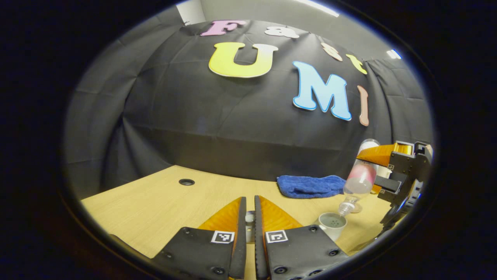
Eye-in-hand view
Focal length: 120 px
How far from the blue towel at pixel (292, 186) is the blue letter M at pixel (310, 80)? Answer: Roughly 0.573 m
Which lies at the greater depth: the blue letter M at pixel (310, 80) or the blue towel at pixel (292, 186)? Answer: The blue letter M
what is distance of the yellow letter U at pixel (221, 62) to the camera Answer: Roughly 0.471 m
